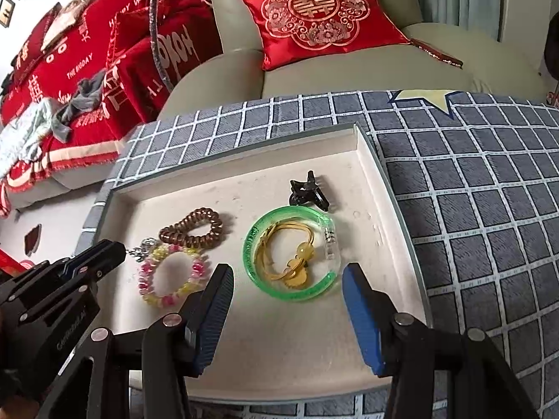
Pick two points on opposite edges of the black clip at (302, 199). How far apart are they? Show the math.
True span ~ 2.7 cm
Edge pixels: (291, 205), (320, 190)
Apparent span = sqrt((320 - 291)**2 + (205 - 190)**2) = 33 px
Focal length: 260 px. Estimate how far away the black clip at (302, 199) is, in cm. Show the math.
Distance from the camera = focal length * true span / apparent span = 260 * 2.7 / 33 = 21.3 cm
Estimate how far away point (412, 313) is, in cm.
14.6
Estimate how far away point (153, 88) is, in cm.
65.3
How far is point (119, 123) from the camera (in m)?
0.690
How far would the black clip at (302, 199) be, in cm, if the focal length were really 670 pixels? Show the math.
Distance from the camera = focal length * true span / apparent span = 670 * 2.7 / 33 = 54.8 cm
